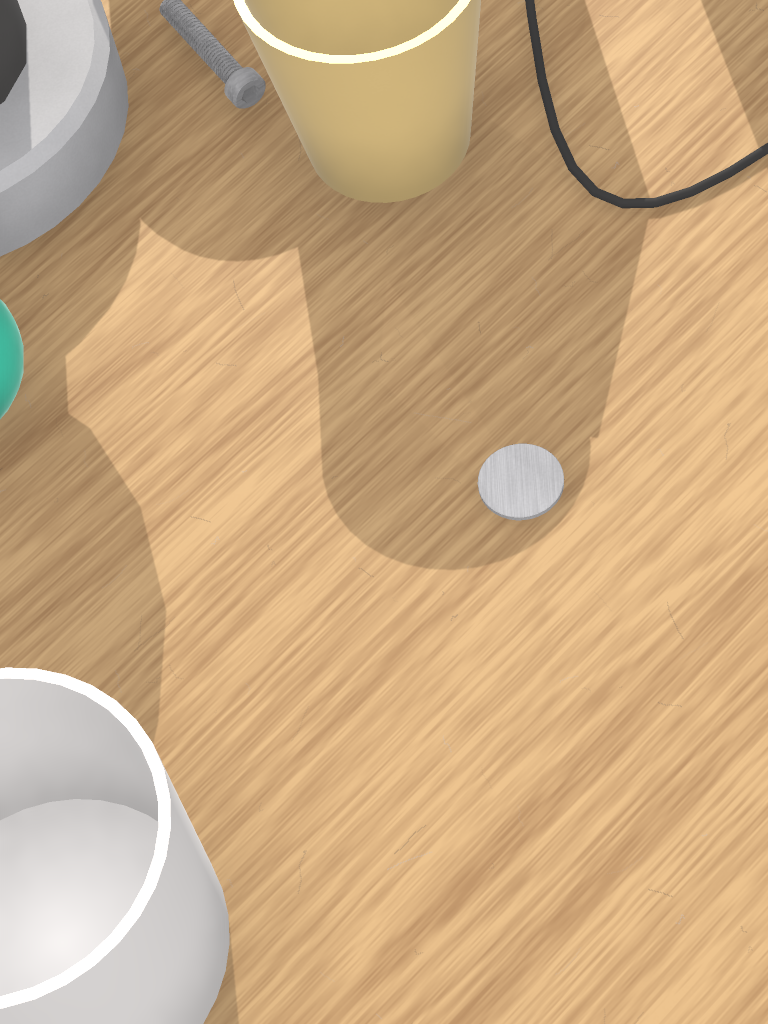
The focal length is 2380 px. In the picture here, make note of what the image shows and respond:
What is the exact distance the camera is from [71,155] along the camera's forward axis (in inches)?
28.81

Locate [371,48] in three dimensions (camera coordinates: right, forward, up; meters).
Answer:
(-0.004, 0.752, 0.146)

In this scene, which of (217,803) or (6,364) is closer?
(217,803)

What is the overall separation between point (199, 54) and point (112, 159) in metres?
0.048

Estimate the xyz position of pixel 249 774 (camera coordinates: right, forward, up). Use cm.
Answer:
(-3.6, 64.5, -7.1)

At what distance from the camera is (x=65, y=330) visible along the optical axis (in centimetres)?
72.9

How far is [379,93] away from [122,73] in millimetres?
118

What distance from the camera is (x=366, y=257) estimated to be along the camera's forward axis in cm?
72.9

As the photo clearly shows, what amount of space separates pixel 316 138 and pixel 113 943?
27.5cm

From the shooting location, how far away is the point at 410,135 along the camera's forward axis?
70.6 centimetres

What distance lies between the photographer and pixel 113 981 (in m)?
0.553

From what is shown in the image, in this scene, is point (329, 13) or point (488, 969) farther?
point (329, 13)

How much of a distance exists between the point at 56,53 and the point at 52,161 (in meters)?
0.038

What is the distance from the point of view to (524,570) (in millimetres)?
667

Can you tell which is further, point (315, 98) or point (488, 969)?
point (315, 98)

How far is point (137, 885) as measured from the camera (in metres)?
0.628

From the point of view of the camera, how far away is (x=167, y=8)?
2.556 ft

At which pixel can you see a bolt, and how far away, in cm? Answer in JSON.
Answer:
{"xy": [215, 55], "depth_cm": 76.5}
